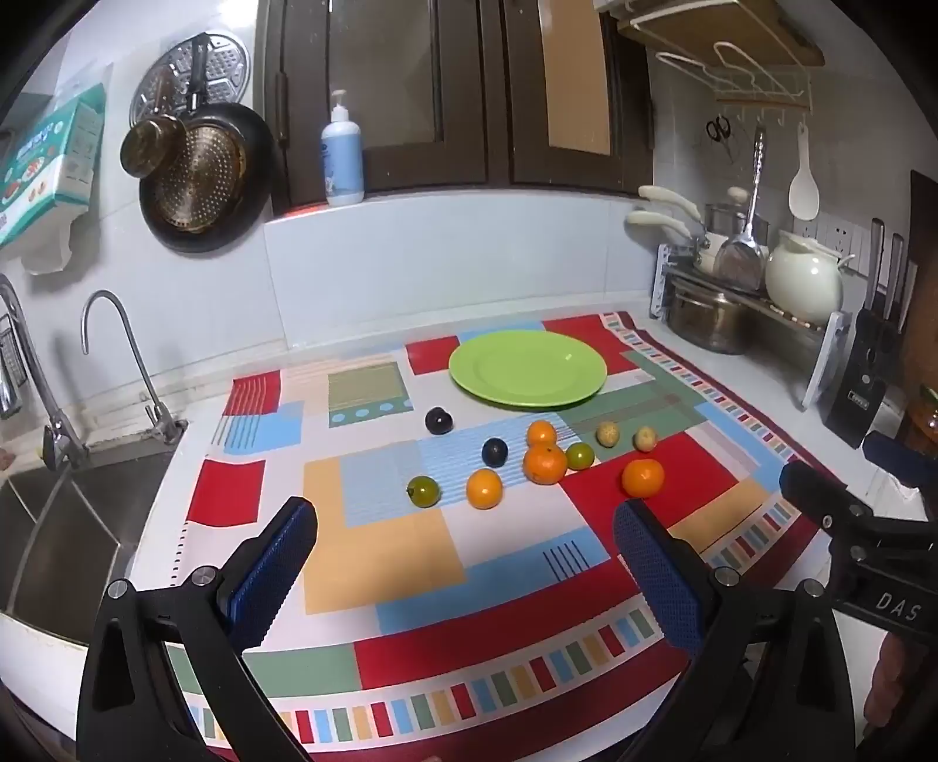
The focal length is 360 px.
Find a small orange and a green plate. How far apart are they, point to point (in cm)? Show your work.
Small orange: pixel (643, 477), depth ≈ 28.3 cm
Green plate: pixel (519, 368), depth ≈ 50.3 cm
Gap across the image ≈ 13.6 cm
Depth gap = 50.3 − 28.3 = 22.0 cm
Total distance = √(gap across the image² + depth gap²) = √(13.6² + 22.0²) = 25.9 cm
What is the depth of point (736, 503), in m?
0.27
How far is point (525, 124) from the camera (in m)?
0.50
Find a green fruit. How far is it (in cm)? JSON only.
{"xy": [421, 487], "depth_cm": 30.0}
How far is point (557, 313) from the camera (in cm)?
62.4
